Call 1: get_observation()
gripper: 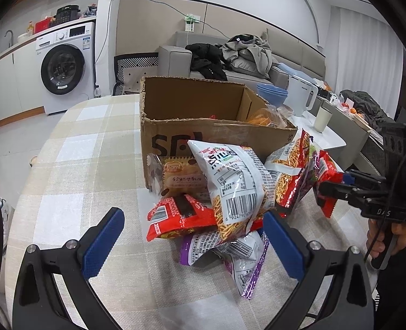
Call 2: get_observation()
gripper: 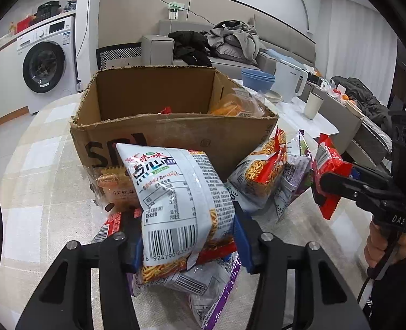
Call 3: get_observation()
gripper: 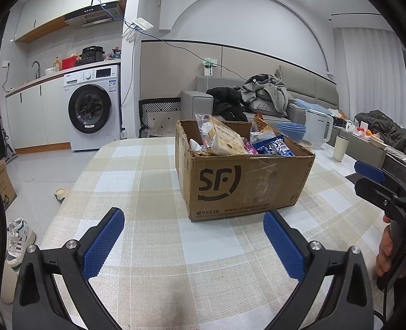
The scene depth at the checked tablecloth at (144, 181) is 0.40m.
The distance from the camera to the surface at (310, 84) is 2.85m.
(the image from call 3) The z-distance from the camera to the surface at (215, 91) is 1.96m.
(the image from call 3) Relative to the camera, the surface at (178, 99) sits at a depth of 2.54m.
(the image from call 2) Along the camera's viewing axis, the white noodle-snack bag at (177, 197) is 0.09m out.
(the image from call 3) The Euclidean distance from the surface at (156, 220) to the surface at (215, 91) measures 1.97m.
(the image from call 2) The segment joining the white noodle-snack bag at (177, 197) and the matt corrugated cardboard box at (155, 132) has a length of 0.07m.
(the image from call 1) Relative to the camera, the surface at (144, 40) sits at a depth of 1.86m.
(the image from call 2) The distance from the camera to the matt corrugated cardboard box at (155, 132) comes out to 0.14m.
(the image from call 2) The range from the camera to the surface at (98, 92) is 0.24m.
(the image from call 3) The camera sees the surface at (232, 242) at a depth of 0.25m.
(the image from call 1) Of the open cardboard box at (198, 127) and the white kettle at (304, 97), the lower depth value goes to the open cardboard box.
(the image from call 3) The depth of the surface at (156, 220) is 0.28m.
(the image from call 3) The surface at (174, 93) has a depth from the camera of 2.51m.
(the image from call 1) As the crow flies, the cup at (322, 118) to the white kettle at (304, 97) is 0.21m.
